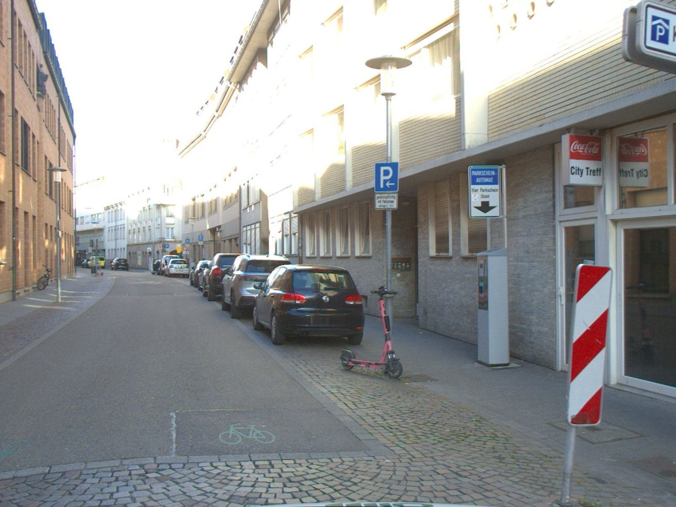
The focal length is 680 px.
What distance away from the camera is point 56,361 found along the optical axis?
10.9 meters

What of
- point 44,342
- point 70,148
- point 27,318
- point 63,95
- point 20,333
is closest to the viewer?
point 44,342

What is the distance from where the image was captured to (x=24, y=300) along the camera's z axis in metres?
26.9

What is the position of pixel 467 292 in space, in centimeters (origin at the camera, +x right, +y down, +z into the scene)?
(244, 69, 1280)

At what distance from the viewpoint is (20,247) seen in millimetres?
27926

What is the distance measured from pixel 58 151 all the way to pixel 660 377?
4619 centimetres

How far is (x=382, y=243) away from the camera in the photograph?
18.1 meters

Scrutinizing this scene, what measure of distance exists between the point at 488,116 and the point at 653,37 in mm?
6543

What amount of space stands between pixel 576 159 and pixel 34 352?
31.2ft

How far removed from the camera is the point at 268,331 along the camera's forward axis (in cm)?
1514

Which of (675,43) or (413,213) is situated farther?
(413,213)

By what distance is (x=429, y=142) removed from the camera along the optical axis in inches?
533

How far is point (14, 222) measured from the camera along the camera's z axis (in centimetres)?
2623

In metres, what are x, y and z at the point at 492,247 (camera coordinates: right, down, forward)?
(2.63, -0.10, 11.57)

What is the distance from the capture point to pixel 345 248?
2149cm

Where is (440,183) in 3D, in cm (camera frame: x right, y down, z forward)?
(218, -142, 1447)

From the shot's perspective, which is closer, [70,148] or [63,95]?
[63,95]

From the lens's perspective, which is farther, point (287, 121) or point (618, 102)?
point (287, 121)

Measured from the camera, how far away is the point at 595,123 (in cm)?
818

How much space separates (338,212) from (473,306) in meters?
9.44

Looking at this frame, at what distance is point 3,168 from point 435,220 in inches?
680

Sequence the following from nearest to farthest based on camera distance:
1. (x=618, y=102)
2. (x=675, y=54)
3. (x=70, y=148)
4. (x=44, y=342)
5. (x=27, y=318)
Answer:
1. (x=675, y=54)
2. (x=618, y=102)
3. (x=44, y=342)
4. (x=27, y=318)
5. (x=70, y=148)

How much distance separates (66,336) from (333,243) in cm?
973
